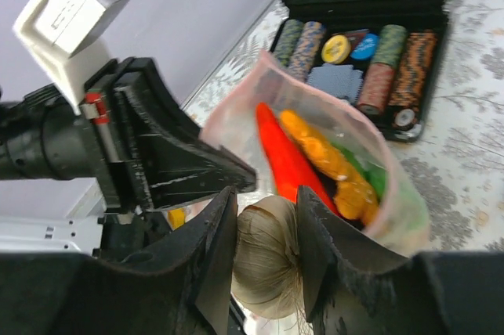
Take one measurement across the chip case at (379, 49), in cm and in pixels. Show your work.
True size ~ 28.6 cm
Endpoints: (271, 48), (443, 51)
Size in pixels = sqrt((443 - 271)**2 + (51 - 48)**2) = 172 px
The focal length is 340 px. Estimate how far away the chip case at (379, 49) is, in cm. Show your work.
Depth = focal length * true size / size in pixels = 340 * 28.6 / 172 = 56.5 cm
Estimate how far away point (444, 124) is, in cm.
46.4
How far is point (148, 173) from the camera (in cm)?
23.1
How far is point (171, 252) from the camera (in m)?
0.076
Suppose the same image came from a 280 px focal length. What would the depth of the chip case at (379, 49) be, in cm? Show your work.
Depth = focal length * true size / size in pixels = 280 * 28.6 / 172 = 46.6 cm
